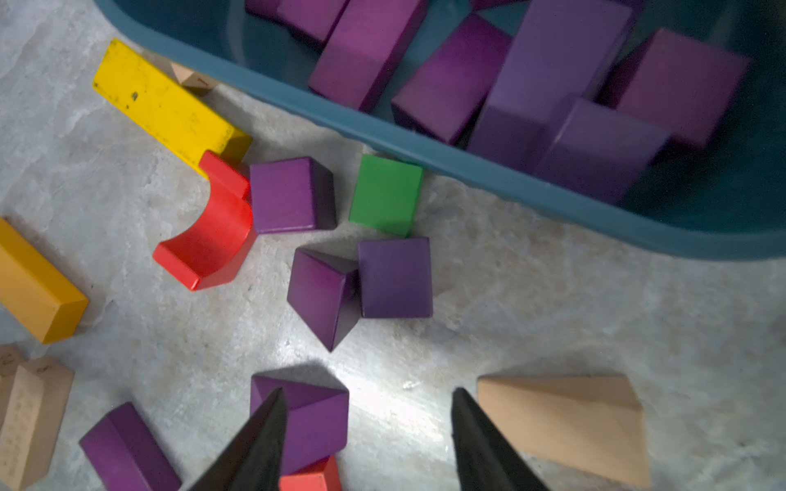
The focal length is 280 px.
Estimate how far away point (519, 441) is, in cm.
11.4
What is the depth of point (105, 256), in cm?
16.1
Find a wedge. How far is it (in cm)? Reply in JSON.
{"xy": [396, 277], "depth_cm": 11.1}
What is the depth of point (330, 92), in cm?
11.9
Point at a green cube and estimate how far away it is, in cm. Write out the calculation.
Pixel: (385, 193)
Edge pixels: (355, 188), (417, 202)
Size in the image = sqrt((417 - 355)^2 + (202 - 188)^2) = 64 px
Real size ≈ 2.8 cm
Distance = focal length * real size / size in the image = 280 * 2.8 / 64 = 12.2 cm
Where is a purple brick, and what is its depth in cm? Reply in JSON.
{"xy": [318, 420], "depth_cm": 13.0}
